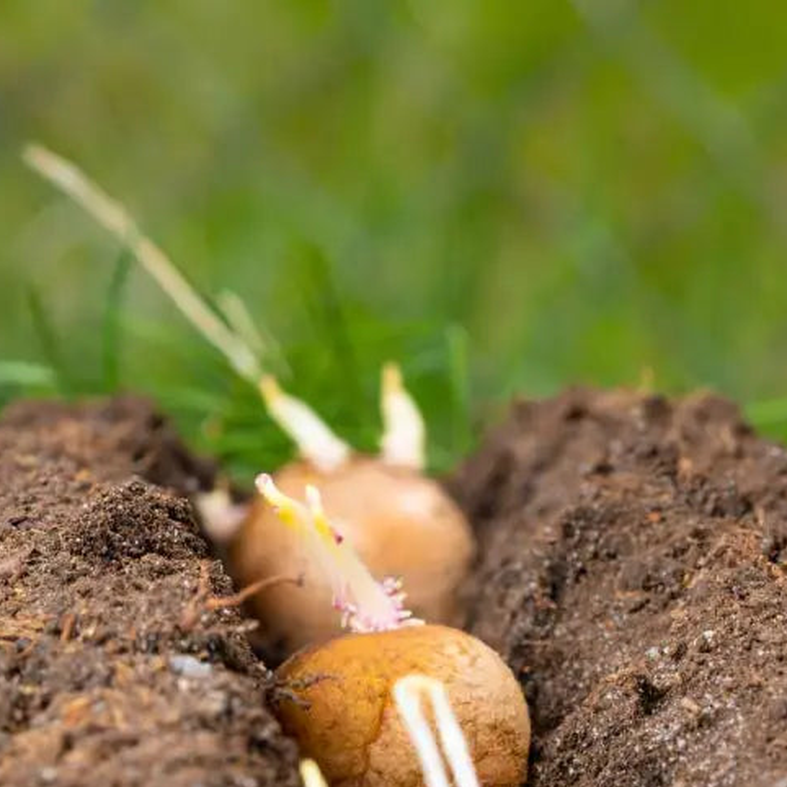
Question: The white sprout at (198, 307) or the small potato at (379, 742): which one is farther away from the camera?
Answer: white sprout

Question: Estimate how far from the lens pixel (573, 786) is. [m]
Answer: 0.474

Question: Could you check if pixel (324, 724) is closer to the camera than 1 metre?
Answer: Yes.

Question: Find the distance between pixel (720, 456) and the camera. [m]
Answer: 0.535

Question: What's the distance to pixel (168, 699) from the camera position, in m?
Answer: 0.426

